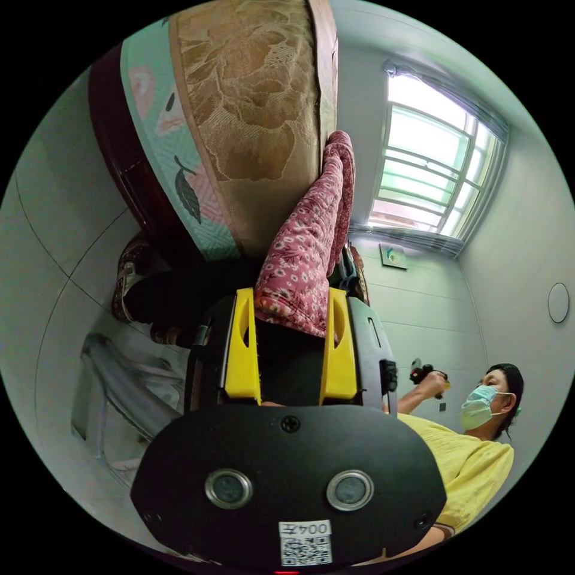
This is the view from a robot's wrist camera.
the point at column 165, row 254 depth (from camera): 0.53 m
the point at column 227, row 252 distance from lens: 0.35 m
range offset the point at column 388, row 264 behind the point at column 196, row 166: 2.20 m
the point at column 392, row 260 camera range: 2.40 m
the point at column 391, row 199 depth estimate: 2.12 m
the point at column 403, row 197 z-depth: 2.03 m
